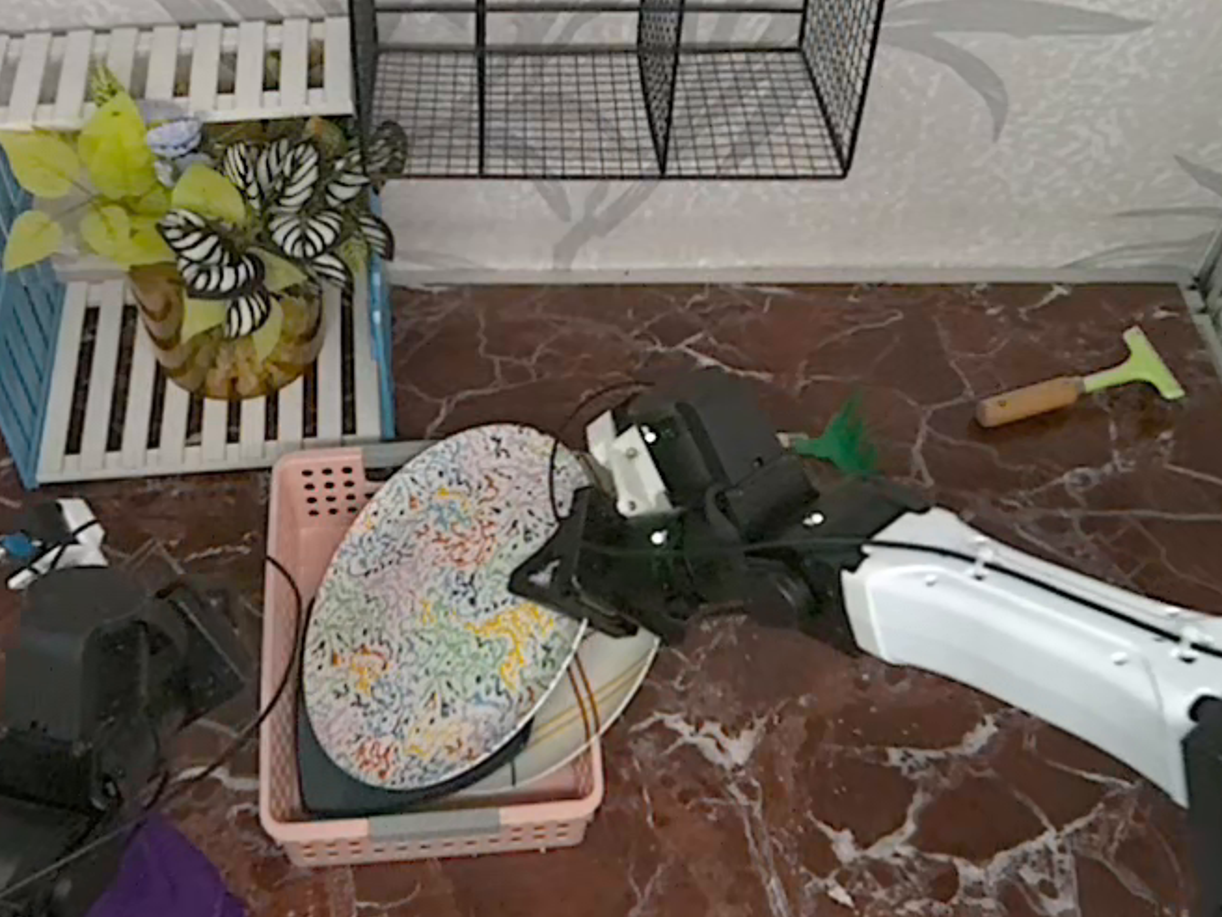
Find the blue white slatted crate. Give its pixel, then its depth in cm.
(64, 384), 113.8 cm
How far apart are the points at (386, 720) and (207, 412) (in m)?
0.341
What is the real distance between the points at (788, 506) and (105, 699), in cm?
35.1
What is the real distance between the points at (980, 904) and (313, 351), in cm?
65.2
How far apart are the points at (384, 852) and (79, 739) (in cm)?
33.1
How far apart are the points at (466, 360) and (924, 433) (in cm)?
38.6
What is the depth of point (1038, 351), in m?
1.187
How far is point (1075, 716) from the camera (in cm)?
55.5
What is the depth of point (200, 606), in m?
0.734
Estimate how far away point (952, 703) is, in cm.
97.1
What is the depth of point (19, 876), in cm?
55.5
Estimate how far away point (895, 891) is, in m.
0.886
